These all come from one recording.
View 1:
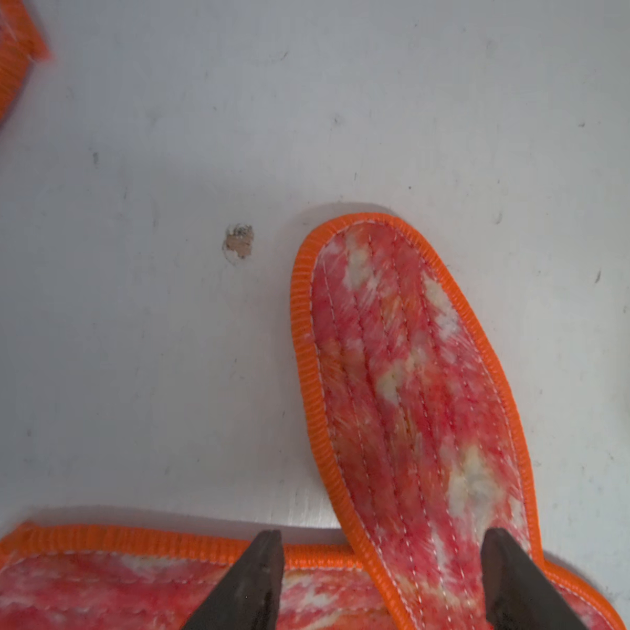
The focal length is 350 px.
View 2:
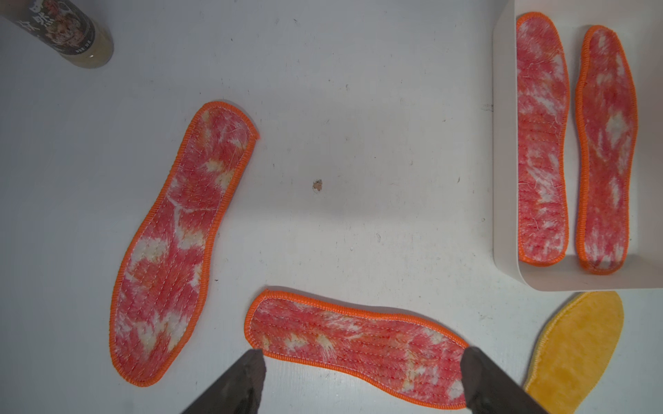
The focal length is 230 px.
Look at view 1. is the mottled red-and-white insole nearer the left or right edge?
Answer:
right
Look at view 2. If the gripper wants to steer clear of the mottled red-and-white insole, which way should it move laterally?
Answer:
right
